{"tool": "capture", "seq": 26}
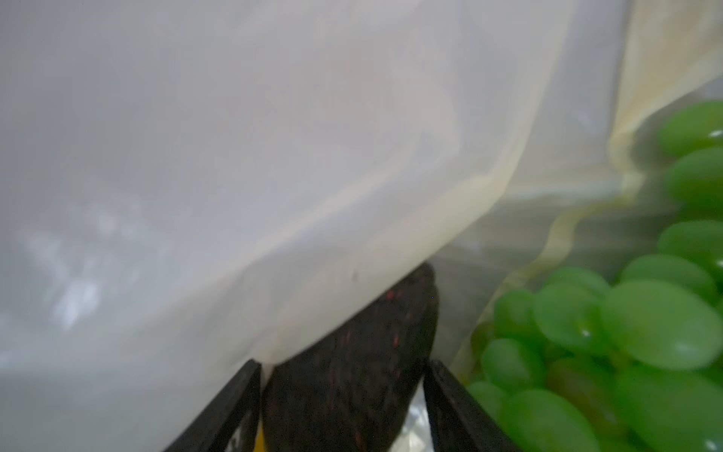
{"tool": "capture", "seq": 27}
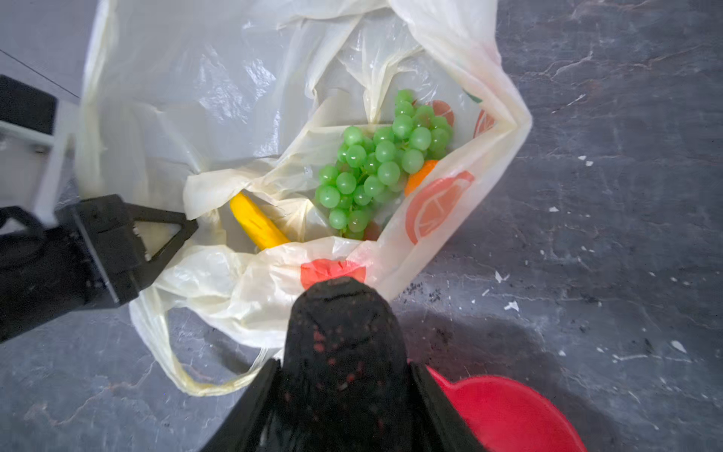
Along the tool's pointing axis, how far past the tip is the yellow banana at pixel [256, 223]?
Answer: It's 6.6 inches.
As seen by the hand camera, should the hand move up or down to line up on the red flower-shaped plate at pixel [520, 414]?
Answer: Down, in the camera frame.
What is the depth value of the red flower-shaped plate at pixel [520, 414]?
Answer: About 6.8 inches.
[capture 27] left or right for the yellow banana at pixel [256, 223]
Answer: Left, judging by the image.
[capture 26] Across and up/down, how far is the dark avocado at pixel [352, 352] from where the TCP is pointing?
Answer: Slide 0.1 inches right and 1.0 inches up.
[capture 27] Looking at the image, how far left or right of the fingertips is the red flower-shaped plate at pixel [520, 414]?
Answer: Roughly 4.7 inches right for the red flower-shaped plate at pixel [520, 414].
